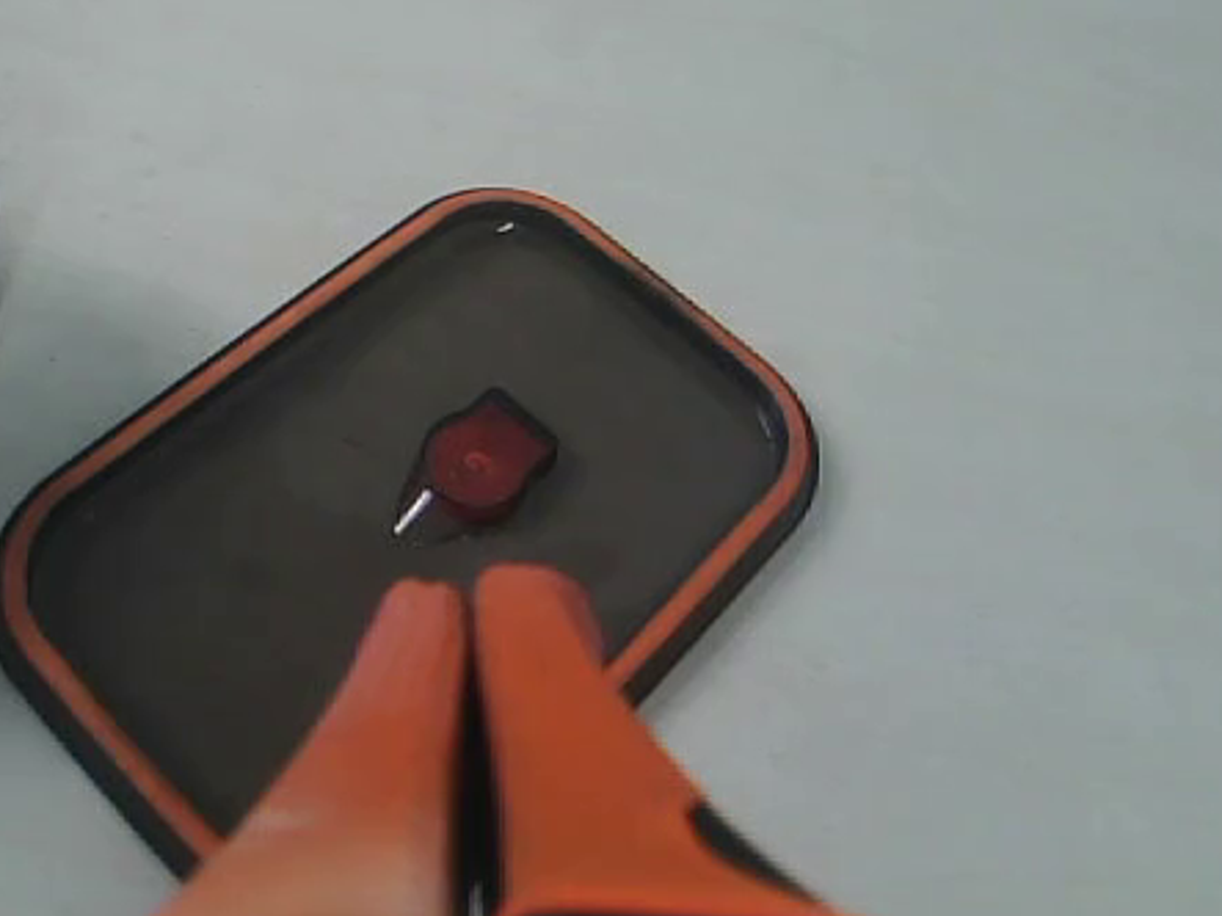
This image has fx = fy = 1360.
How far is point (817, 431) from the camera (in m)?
0.421
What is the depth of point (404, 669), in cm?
9.7
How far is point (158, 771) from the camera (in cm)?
32.9
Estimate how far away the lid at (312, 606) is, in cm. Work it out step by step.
Physical size ≈ 22.0 cm
Opposite edges: (88, 767), (712, 320)
Size in pixels = sqrt((712 - 88)^2 + (767 - 320)^2) = 768 px
Distance from the camera = focal length * physical size / size in pixels = 1360 * 22.0 / 768 = 39.0 cm
